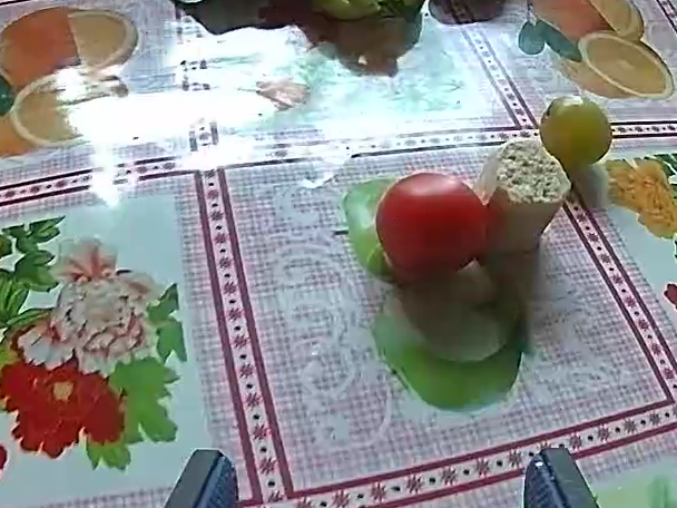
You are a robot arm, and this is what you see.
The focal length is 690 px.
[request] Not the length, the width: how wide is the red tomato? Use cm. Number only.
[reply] 3.2
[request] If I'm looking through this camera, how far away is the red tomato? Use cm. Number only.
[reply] 19.4
